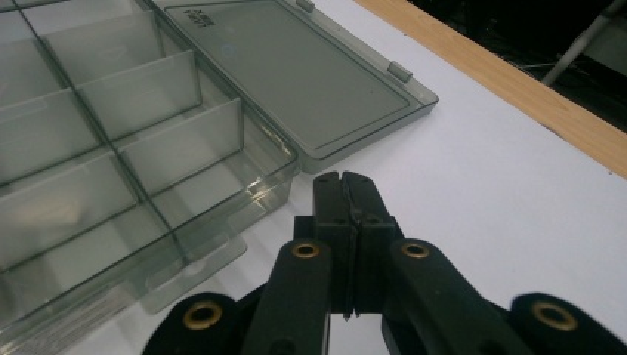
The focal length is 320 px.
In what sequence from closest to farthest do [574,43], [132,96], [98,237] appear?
[98,237] < [132,96] < [574,43]

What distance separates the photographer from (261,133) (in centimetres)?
16.9

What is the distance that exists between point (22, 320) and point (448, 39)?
0.41m

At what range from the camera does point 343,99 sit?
24.0 centimetres

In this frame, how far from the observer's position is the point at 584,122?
0.994 ft

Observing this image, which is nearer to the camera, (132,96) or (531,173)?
(132,96)

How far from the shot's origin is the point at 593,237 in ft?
0.66

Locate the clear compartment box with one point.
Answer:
(111,133)

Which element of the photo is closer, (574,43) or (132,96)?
(132,96)

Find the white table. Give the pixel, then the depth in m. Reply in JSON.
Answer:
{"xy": [502, 185], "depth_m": 0.215}

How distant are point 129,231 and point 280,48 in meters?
0.18

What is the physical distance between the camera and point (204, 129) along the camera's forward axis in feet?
0.54

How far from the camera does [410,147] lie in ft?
0.73

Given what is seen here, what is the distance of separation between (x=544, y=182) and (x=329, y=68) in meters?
0.18

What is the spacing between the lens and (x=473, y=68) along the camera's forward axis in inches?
12.98

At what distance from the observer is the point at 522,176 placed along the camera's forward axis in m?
0.22

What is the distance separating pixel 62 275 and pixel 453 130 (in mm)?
251

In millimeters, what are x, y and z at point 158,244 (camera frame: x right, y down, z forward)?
(-56, 24, 116)

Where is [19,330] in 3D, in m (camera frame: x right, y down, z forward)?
(-0.089, 0.046, 0.097)
